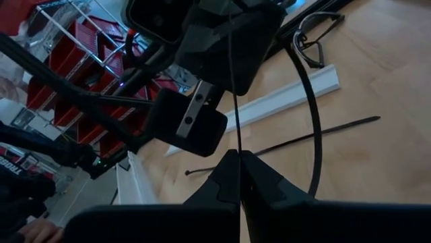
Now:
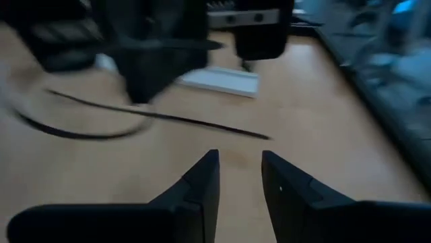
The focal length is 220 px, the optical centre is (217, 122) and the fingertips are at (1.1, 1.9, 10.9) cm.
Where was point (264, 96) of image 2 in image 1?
[349, 81]
